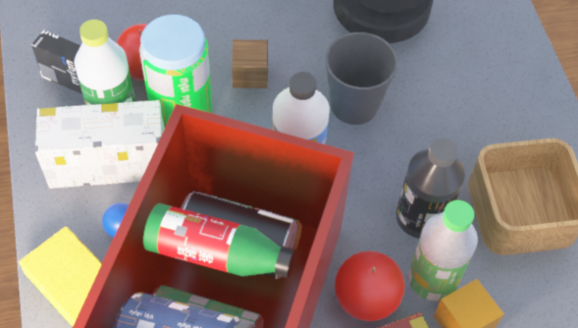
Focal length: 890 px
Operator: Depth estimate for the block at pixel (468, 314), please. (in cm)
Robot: 97.4 centimeters
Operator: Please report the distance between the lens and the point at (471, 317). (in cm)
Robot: 97.2 centimeters
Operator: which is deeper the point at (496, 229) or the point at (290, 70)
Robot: the point at (290, 70)
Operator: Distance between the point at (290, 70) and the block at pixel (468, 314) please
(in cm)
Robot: 42.4 centimeters
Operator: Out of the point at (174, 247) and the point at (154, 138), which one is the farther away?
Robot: the point at (154, 138)
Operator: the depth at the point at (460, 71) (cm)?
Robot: 121.8 centimeters
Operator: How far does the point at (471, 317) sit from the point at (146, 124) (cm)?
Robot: 43.5 centimeters
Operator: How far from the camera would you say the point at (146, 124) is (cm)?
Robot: 105.6 centimeters
